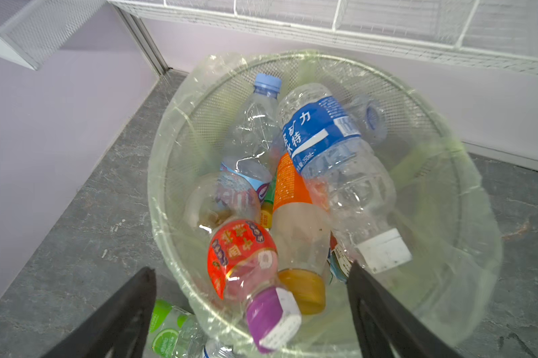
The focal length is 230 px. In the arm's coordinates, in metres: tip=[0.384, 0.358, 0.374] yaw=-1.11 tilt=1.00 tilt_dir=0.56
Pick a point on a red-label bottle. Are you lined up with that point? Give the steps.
Red-label bottle: pixel (241, 260)
Spot straight below the gripper: (263, 283)
Offset right in the image ≈ -0.015 m
Offset up in the image ≈ 0.014 m
Image right, in the arm's axes = (cos(yaw), sin(yaw)) = (cos(-1.11), sin(-1.11)) = (0.445, -0.896)
Image up, in the arm's axes = (-sin(yaw), cos(yaw)) = (0.896, 0.445)
Move = offset right · image right + offset up · image up = -0.015 · (0.445, -0.896) + 0.014 · (0.896, 0.445) = (0.006, 0.020) m
Target = tip + move = (0.384, 0.358) + (0.006, 0.020) = (0.390, 0.378) m
Distance to move = √(0.006² + 0.020²) = 0.021 m
Lined up (within 0.02 m)? 0.021 ≥ 0.02, so no
